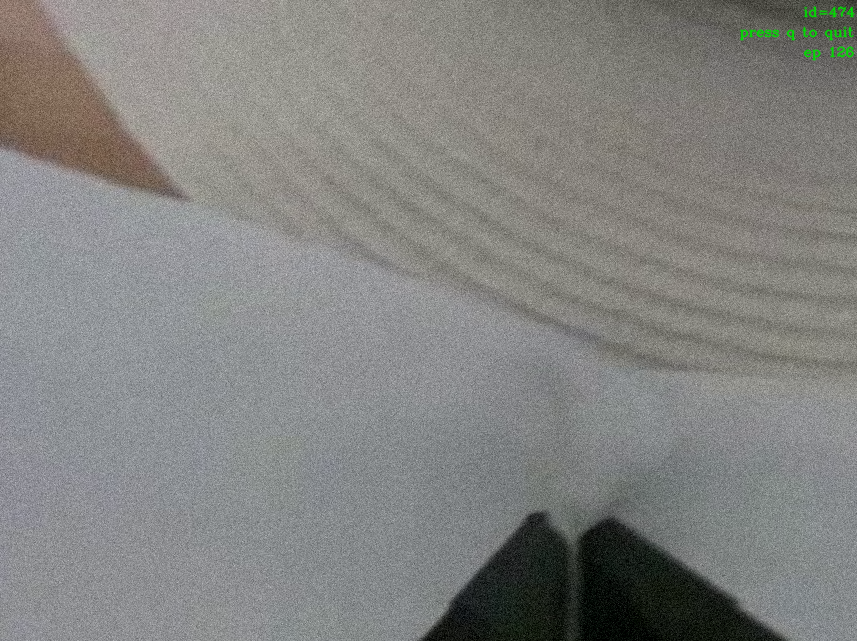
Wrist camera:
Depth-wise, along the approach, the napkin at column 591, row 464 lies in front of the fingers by four centimetres.
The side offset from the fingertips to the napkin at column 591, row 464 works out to one centimetre right.
